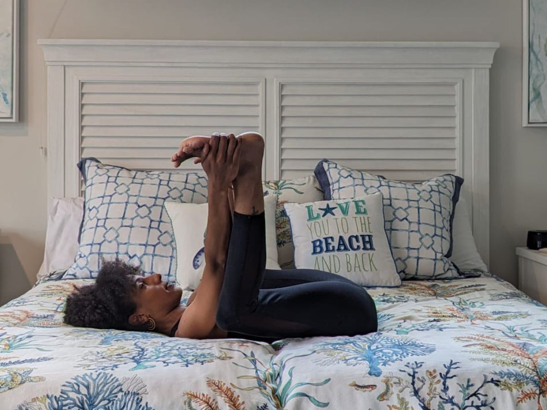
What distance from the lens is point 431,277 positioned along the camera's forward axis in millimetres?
2303

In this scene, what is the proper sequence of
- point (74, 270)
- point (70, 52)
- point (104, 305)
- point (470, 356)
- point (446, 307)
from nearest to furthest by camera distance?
point (470, 356) → point (104, 305) → point (446, 307) → point (74, 270) → point (70, 52)

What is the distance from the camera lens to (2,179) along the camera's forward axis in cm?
277

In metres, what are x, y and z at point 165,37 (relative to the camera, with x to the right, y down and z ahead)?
(-0.52, -0.80, 2.77)

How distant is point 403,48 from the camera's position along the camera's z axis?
276cm

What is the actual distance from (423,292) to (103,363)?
4.03 feet

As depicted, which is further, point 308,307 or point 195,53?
point 195,53

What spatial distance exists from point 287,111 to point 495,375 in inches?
72.3

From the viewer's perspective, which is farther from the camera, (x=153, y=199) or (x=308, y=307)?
(x=153, y=199)

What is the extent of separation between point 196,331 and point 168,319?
0.36 feet

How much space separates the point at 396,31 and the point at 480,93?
0.50 metres

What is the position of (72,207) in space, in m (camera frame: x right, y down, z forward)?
(-0.89, 0.01, 2.56)

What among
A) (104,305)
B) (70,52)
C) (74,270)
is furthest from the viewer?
(70,52)

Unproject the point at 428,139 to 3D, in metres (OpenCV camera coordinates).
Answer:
(0.74, -0.31, 2.81)

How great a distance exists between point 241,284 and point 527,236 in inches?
76.9

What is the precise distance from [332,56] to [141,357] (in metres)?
1.92

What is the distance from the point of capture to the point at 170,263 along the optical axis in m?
2.21

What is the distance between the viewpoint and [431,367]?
46.6 inches

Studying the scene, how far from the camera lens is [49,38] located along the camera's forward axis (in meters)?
2.75

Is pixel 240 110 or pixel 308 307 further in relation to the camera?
pixel 240 110

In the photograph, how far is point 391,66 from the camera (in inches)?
109

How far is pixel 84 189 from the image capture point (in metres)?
2.71

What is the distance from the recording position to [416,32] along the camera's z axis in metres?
2.83
